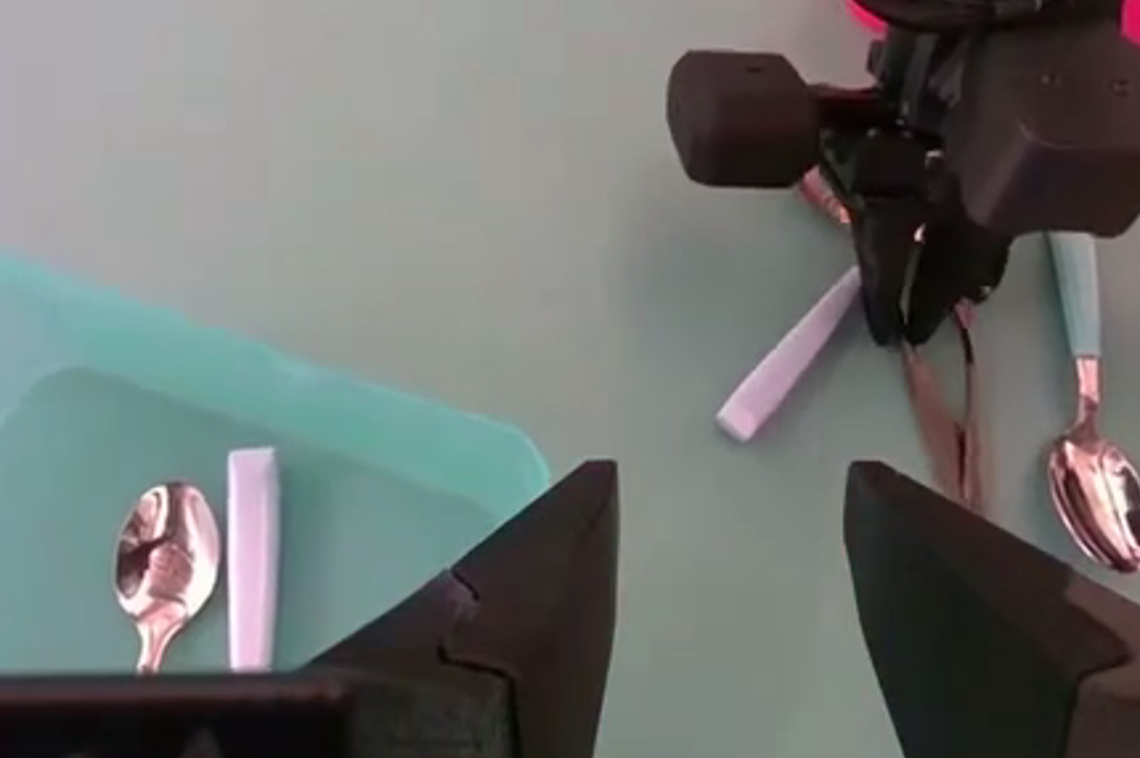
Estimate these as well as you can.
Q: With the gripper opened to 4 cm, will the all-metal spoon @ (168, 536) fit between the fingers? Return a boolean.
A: True
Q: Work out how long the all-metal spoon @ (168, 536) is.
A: Around 4.7 cm.
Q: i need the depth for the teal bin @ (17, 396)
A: Around 27.2 cm.
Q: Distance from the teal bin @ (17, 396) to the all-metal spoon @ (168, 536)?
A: Around 7.2 cm.
